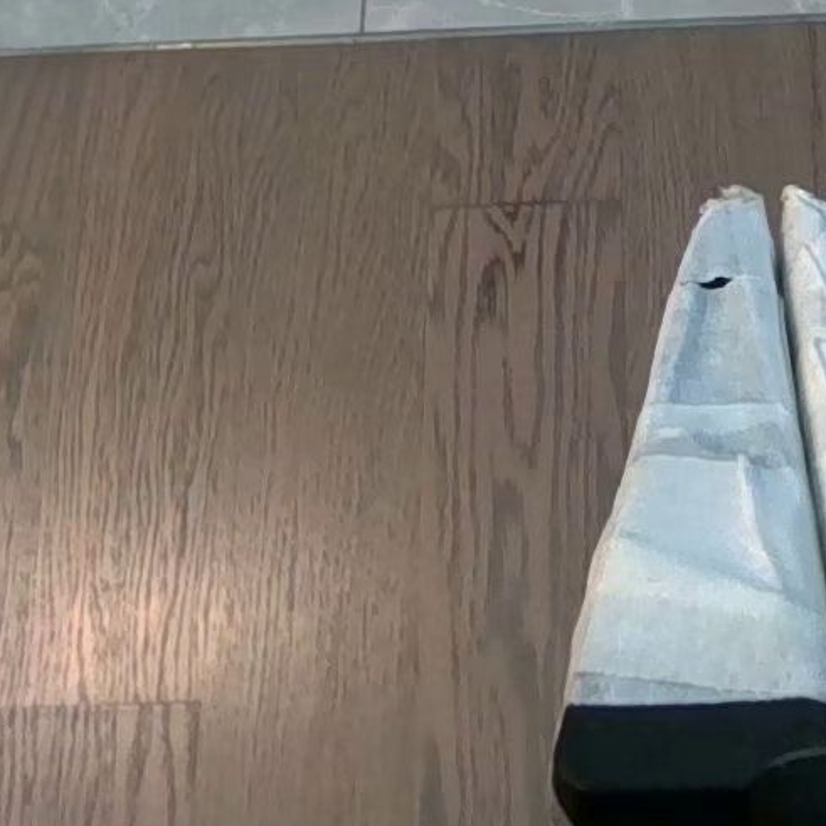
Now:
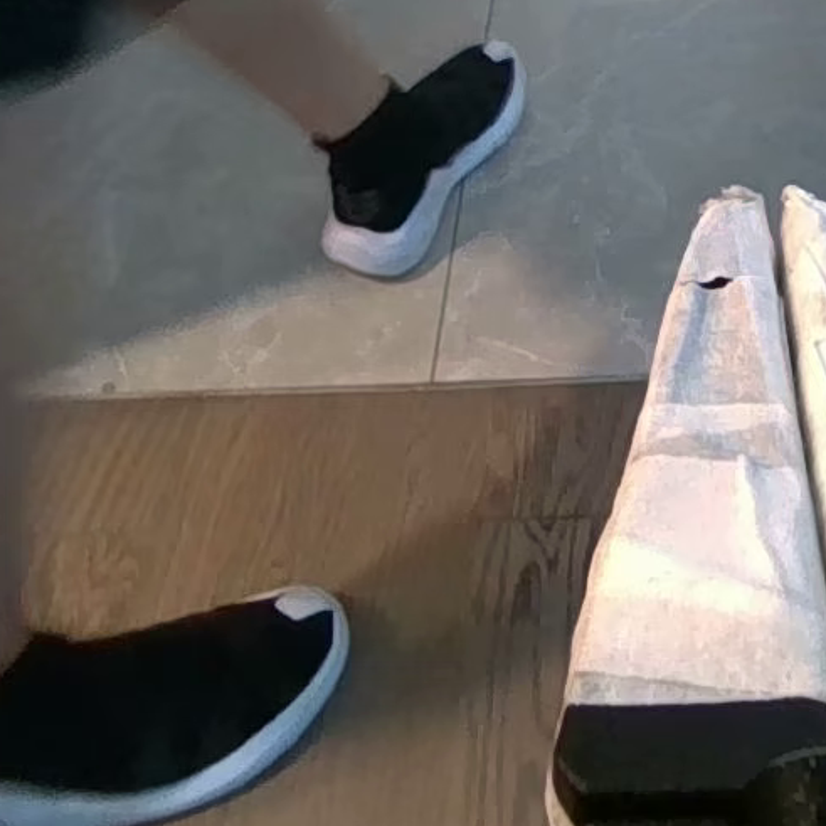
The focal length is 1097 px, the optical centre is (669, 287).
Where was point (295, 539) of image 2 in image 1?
[219, 230]
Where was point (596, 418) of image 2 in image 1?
[564, 78]
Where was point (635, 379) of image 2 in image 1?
[609, 31]
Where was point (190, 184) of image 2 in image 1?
out of view
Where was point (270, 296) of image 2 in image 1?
out of view
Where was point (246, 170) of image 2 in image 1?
out of view
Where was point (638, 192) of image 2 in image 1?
out of view
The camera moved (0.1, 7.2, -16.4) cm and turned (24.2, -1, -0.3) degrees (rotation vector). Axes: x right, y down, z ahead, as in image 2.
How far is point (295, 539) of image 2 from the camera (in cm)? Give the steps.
Match in image 1: (219, 230)
Lens distortion: small
Without the rotation = (219, 230) rotated by (-24.2, 1, 0.3) degrees = (210, 709)
Shift in y = 709 - 539 = 170 px
Pixels from centre = 709 - 287 = 422 px
Depth = (focal length × move down - pixels from centre × move ahead) / shift = (1097 × 7.2 - 422 × (-16.4)) / 170 = (7898.4 - (-6920.8)) / 170 = 14819.2 / 170 = 87.2 cm
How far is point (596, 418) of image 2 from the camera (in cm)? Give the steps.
Match in image 1: (564, 78)
Lens distortion: small
Without the rotation = (564, 78) rotated by (-24.2, 1, 0.3) degrees = (583, 548)
Shift in y = 548 - 418 = 130 px
Pixels from centre = 548 - 287 = 261 px
Depth = (focal length × move down - pixels from centre × move ahead) / shift = (1097 × 7.2 - 261 × (-16.4)) / 130 = (7898.4 - (-4280.4)) / 130 = 12178.8 / 130 = 93.7 cm
